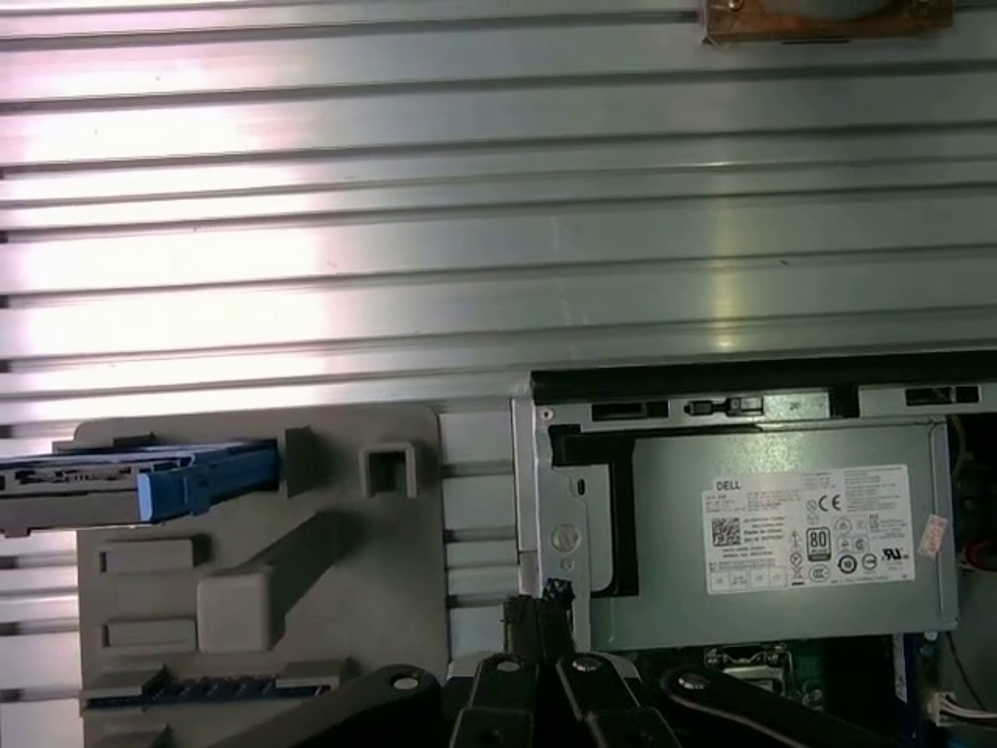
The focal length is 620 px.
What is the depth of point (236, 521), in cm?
36.3
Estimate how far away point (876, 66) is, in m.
0.388
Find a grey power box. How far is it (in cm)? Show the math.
Pixel: (829, 499)
Opposite edges: (636, 541), (945, 522)
Size in the image = √((945 − 636)² + (541 − 522)²) = 310 px
Physical size ≈ 11.5 cm
Distance = focal length × physical size ÷ size in the image = 620 × 11.5 ÷ 310 = 23.0 cm
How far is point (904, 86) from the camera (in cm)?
38.9
